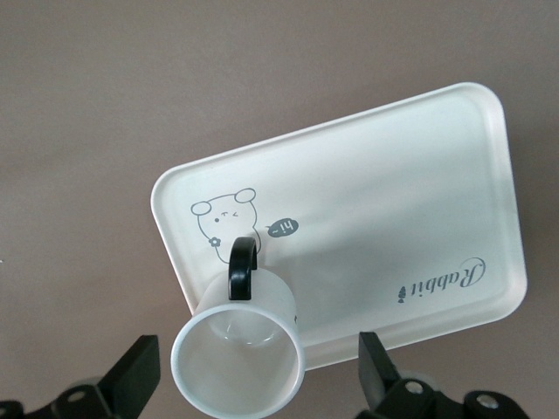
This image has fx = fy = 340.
Prompt: Give the pixel coordinates of the cup.
Response: (238, 366)

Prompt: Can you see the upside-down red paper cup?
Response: No

